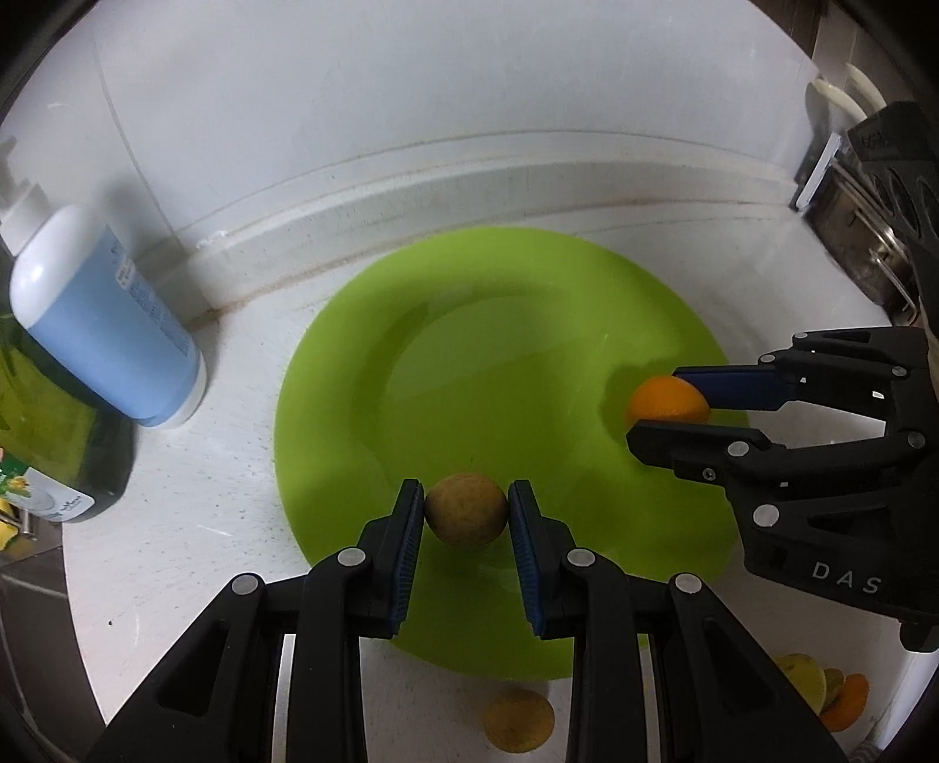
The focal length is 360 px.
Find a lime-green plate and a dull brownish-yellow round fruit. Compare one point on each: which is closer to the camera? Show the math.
Lime-green plate: pixel (497, 353), depth ~ 17.2 cm
Dull brownish-yellow round fruit: pixel (464, 509), depth ~ 11.1 cm
Compare the depths: 11.1 < 17.2
Closer to the camera: dull brownish-yellow round fruit
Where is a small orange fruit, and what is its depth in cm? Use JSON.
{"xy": [663, 398], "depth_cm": 12.9}
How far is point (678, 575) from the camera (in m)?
0.067
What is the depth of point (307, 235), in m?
0.185
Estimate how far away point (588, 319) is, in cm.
18.1
